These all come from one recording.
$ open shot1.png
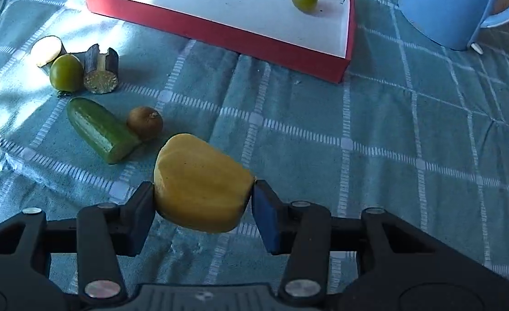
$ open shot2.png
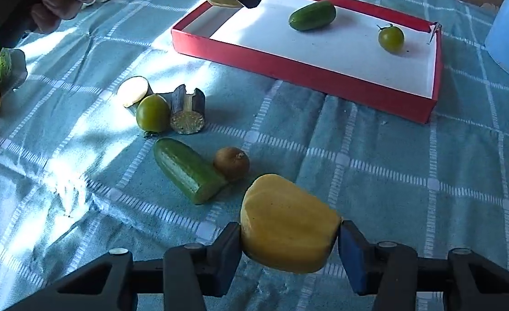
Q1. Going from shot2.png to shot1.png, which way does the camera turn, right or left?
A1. right

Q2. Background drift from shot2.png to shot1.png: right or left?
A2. left

